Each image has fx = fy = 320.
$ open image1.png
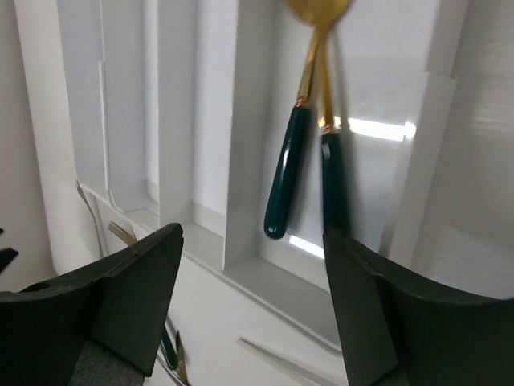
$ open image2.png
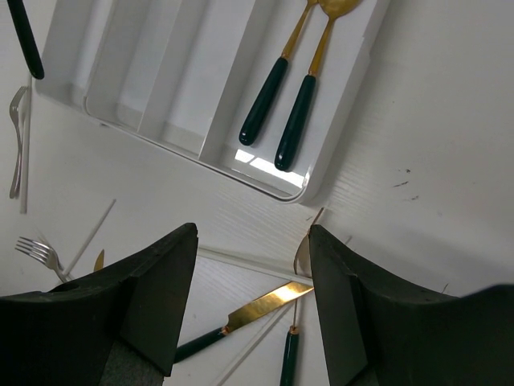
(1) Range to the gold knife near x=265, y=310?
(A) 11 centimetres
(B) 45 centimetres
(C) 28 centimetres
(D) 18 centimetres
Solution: (C)
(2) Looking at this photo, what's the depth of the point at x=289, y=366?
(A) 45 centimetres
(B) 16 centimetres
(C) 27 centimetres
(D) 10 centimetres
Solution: (C)
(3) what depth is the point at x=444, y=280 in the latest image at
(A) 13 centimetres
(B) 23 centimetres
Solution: (B)
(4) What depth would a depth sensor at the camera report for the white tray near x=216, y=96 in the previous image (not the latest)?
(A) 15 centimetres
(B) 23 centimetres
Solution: (B)
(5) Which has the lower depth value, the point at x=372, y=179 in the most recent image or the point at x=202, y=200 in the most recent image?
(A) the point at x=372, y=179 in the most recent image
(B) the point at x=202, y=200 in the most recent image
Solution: (A)
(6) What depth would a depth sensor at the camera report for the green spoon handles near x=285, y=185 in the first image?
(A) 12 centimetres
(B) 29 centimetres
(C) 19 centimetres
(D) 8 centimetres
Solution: (C)
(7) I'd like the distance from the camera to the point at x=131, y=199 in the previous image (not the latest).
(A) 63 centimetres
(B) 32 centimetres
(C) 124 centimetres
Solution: (B)
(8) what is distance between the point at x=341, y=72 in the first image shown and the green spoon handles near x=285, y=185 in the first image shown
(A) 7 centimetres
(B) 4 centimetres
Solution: (A)
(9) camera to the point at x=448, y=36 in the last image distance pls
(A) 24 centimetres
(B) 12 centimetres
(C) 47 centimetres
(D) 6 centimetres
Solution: (A)
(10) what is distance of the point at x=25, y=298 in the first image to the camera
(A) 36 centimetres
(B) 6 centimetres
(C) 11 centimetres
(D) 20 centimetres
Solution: (B)
